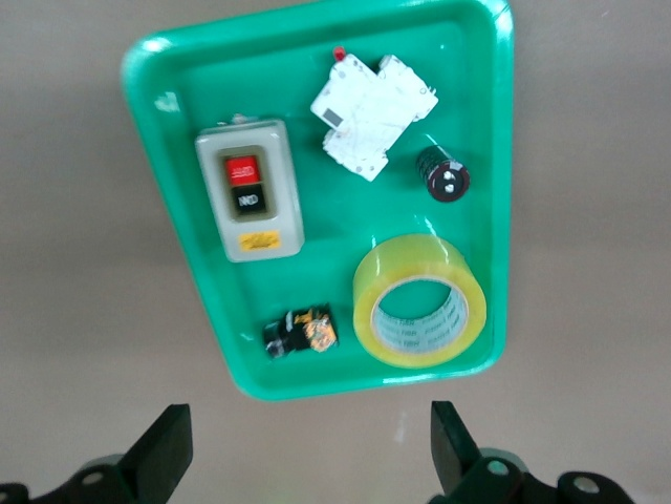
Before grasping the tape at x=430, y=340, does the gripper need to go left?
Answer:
No
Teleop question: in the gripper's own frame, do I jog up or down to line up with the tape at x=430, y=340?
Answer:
down
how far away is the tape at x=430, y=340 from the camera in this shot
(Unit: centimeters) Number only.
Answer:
36.8
